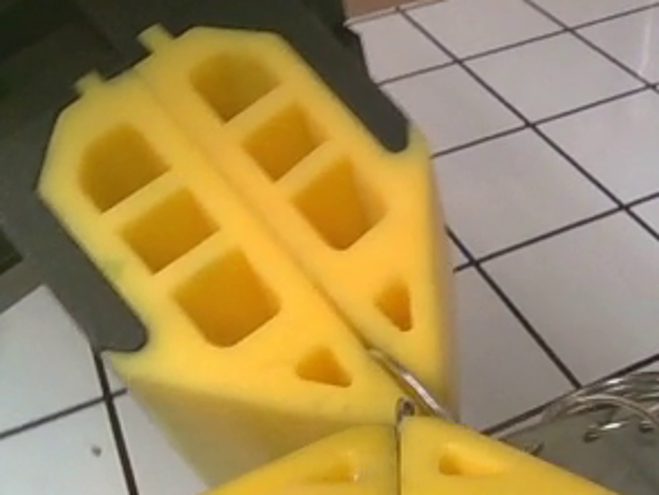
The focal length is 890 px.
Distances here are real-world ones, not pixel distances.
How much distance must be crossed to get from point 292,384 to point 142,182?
0.037 metres

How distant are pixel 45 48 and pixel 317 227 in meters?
0.048

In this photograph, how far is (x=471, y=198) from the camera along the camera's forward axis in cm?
52.6

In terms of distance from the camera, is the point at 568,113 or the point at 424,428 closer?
the point at 424,428

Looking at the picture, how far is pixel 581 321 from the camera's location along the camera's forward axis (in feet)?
1.459

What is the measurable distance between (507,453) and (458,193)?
0.455 meters

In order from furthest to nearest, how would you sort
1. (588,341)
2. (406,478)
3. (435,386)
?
(588,341) > (435,386) > (406,478)

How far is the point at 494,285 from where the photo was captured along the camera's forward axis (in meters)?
0.472

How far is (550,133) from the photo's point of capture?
570 millimetres

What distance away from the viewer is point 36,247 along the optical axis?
0.112 metres

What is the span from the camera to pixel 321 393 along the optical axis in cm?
10.6

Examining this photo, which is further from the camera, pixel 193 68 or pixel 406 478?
pixel 193 68

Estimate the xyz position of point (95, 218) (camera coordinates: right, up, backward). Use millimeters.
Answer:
(-29, 4, -112)

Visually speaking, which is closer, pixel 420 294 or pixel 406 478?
pixel 406 478

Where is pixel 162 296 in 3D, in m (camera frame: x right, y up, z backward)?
(-0.020, -0.006, -0.109)

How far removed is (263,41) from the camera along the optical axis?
0.123 metres

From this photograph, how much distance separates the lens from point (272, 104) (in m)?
0.119

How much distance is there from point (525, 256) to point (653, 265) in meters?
0.068

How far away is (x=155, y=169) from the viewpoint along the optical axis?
12.0 cm

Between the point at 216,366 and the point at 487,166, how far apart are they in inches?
18.10

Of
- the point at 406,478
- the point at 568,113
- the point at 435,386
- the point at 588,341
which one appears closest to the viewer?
the point at 406,478

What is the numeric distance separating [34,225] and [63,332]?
375 millimetres

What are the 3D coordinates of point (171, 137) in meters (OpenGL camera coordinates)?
(-0.021, 0.015, -0.117)
